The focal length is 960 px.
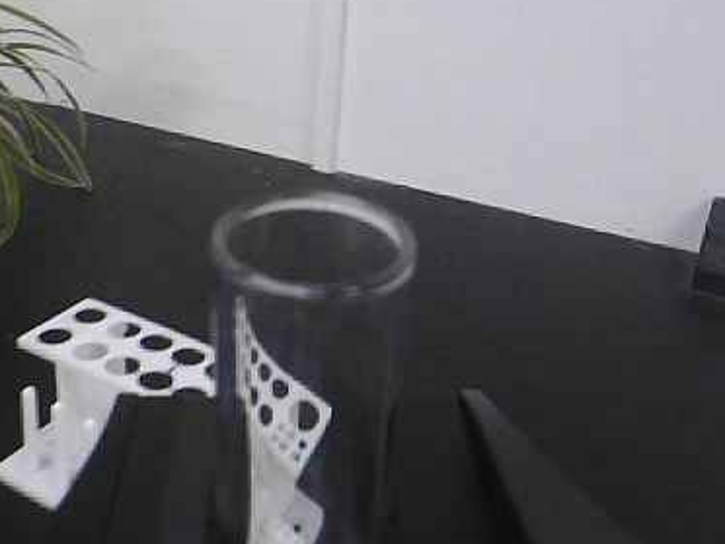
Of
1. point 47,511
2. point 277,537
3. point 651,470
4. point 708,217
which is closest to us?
point 277,537

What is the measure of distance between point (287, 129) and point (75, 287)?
39.9 cm

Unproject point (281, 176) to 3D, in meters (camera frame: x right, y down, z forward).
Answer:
(-0.097, -0.115, 1.153)

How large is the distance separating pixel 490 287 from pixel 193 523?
0.880m

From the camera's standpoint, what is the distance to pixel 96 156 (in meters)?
1.162

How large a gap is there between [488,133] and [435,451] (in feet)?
3.337

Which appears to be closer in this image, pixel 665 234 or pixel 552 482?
pixel 552 482

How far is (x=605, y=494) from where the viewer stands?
2.312 feet

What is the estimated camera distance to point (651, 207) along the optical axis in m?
1.066

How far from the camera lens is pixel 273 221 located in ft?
0.348

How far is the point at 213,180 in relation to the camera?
1.133 meters

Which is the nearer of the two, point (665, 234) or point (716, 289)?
point (716, 289)

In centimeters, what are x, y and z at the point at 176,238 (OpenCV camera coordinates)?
(-19.4, -3.4, 99.2)

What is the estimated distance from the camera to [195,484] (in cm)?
9.7

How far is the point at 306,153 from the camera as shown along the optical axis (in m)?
1.197

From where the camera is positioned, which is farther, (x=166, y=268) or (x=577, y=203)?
(x=577, y=203)

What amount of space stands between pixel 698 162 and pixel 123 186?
62.8 centimetres

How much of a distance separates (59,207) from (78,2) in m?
0.348

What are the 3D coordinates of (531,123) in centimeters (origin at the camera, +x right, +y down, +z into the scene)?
(18.6, -16.4, 107.3)

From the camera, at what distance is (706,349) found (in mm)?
892

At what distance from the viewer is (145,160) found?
45.77 inches

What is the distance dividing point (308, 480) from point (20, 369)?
28.74 inches

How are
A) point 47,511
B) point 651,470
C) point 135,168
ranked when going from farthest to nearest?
point 135,168, point 651,470, point 47,511
